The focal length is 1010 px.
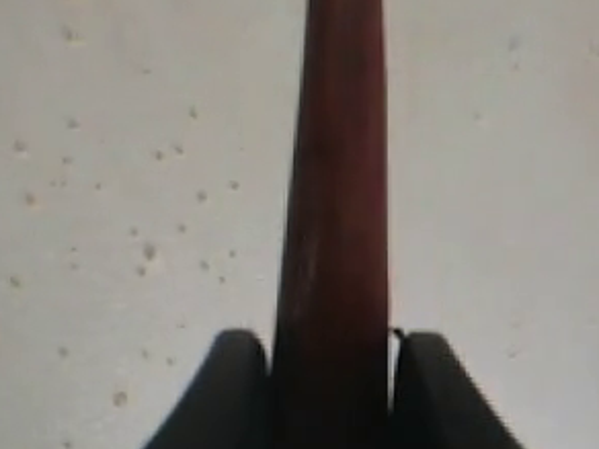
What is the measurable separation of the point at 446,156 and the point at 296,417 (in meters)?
0.177

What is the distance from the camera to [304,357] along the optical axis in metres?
0.108

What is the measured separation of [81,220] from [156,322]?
0.039 m

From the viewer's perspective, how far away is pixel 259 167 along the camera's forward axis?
0.801ft

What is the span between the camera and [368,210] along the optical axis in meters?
0.109

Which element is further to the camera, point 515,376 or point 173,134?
point 515,376

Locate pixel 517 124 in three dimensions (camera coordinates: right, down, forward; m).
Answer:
(0.062, -0.028, 0.283)

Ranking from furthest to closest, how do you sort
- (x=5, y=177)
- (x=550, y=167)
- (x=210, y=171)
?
(x=550, y=167) → (x=210, y=171) → (x=5, y=177)

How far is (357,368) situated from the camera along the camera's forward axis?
10.8 centimetres

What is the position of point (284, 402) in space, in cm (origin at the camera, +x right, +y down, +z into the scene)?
(-0.2, 1.8, 10.7)

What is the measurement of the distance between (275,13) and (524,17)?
76mm

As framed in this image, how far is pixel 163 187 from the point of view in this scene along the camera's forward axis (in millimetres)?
233

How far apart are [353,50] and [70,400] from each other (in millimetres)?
169

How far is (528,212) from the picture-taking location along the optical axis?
0.306 meters

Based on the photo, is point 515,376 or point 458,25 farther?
point 515,376

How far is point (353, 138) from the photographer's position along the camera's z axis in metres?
0.108

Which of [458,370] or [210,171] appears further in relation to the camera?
[210,171]

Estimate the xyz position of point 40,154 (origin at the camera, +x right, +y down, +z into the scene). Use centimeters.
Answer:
(-5.4, -1.5, 21.3)

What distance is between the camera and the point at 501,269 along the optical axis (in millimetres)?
314

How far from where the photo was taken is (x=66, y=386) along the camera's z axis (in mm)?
250

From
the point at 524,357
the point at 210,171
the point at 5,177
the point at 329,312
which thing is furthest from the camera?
the point at 524,357
